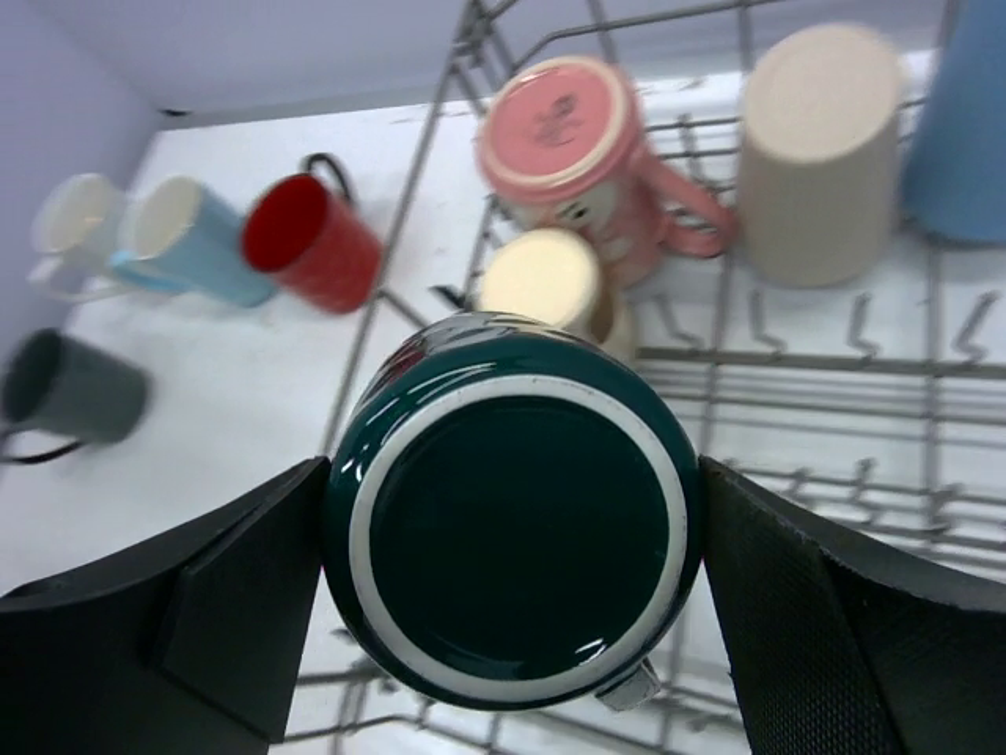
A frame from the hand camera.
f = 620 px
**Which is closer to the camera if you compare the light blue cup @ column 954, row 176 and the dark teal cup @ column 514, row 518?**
Depth-wise, of the light blue cup @ column 954, row 176 and the dark teal cup @ column 514, row 518, the nearer is the dark teal cup.

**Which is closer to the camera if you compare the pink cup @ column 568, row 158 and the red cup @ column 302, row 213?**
Depth-wise, of the pink cup @ column 568, row 158 and the red cup @ column 302, row 213, the nearer is the pink cup.

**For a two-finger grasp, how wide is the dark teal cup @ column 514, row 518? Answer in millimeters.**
To fit around the dark teal cup @ column 514, row 518, the fingers should spread 77 mm.

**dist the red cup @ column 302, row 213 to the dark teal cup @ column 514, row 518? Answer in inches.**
The red cup @ column 302, row 213 and the dark teal cup @ column 514, row 518 are 18.2 in apart.

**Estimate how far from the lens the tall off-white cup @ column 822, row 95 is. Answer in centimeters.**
From the lens, the tall off-white cup @ column 822, row 95 is about 24.6 cm away.

